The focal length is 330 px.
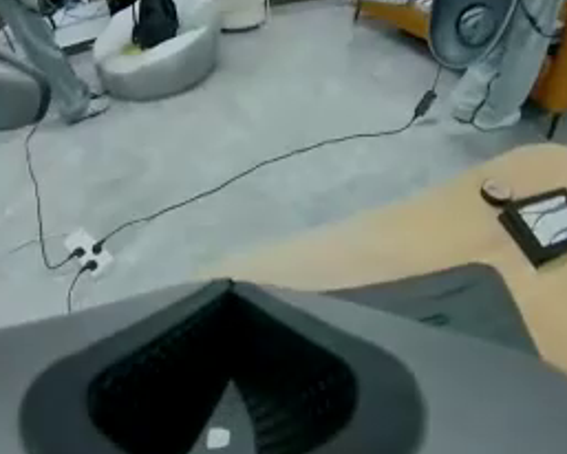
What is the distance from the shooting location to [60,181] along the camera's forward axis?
1238 mm

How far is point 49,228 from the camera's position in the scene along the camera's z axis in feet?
3.590

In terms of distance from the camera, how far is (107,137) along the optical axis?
4.666 feet

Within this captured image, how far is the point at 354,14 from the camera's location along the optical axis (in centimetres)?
226.2

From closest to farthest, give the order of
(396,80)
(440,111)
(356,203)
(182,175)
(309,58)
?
(356,203) < (182,175) < (440,111) < (396,80) < (309,58)

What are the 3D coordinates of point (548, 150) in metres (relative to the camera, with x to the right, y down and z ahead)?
(0.569, -0.125, 0.615)

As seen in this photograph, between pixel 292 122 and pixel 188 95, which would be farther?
pixel 188 95

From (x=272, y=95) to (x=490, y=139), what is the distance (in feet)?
3.391

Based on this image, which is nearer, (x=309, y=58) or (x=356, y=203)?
(x=356, y=203)

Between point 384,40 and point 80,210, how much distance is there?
2029 millimetres

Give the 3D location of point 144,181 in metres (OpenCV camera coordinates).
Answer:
(-0.545, -0.160, 1.237)

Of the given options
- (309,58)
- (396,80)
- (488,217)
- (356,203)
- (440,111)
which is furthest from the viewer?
(309,58)

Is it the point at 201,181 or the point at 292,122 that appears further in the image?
the point at 292,122

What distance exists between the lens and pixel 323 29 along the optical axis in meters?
2.089

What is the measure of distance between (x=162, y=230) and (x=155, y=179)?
0.853 ft

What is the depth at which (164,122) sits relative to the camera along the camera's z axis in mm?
1476

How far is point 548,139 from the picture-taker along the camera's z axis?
124.5cm

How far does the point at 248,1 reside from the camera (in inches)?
80.25

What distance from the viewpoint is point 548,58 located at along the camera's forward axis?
1040 millimetres

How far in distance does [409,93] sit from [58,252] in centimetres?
167.5

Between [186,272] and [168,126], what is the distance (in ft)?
2.605

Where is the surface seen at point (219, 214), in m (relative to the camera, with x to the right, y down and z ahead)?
(-0.217, -0.037, 1.132)

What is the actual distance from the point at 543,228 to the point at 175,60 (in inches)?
63.92
